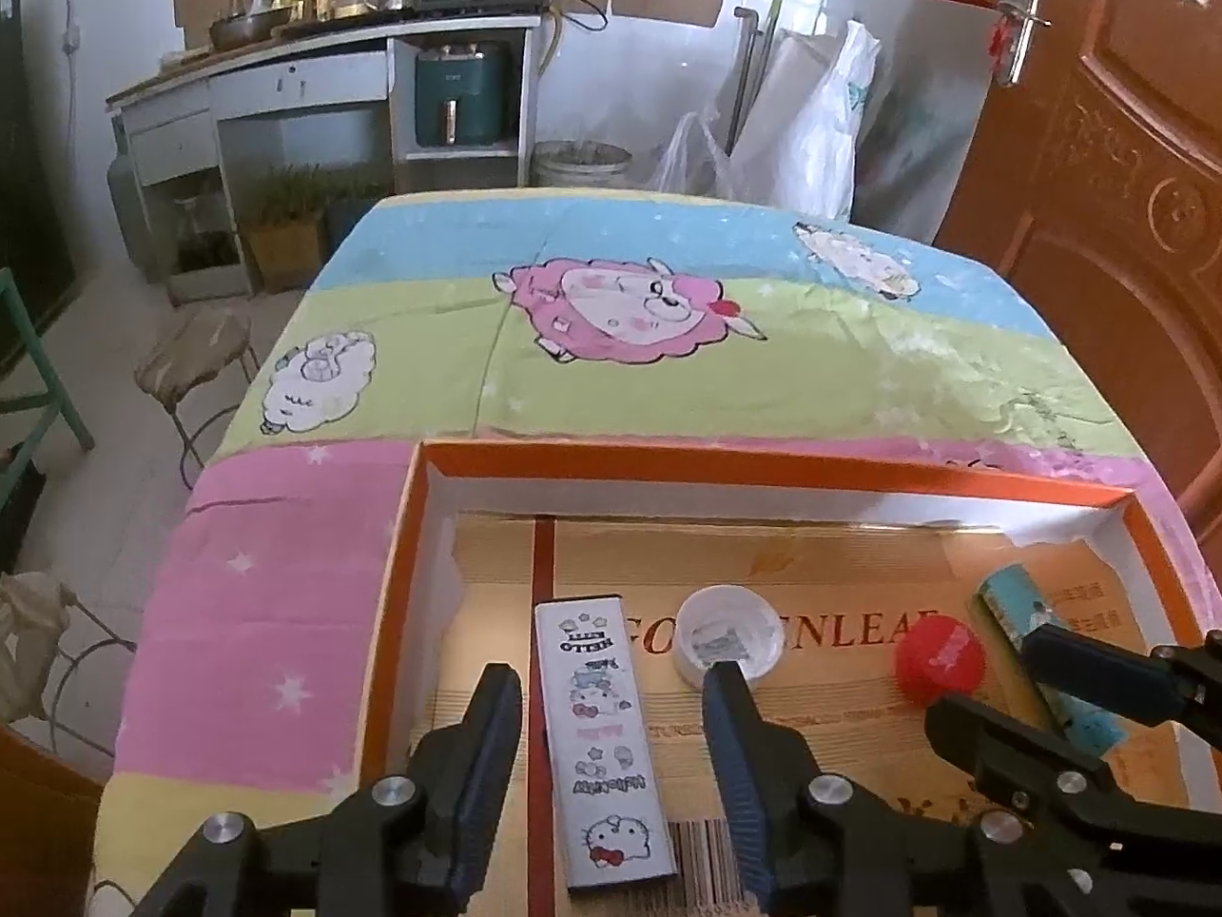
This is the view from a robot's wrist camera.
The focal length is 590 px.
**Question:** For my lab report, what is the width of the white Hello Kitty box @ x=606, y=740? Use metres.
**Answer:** It's about 0.023 metres across.

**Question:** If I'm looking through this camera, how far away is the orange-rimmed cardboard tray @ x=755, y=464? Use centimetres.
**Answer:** Roughly 17.5 centimetres from the viewpoint.

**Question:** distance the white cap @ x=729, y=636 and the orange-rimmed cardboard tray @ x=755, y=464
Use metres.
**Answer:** It's about 0.054 metres.

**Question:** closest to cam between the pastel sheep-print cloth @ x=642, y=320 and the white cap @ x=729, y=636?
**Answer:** The white cap is closer to the camera.

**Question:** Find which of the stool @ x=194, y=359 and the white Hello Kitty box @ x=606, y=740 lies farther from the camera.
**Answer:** The stool, by depth.

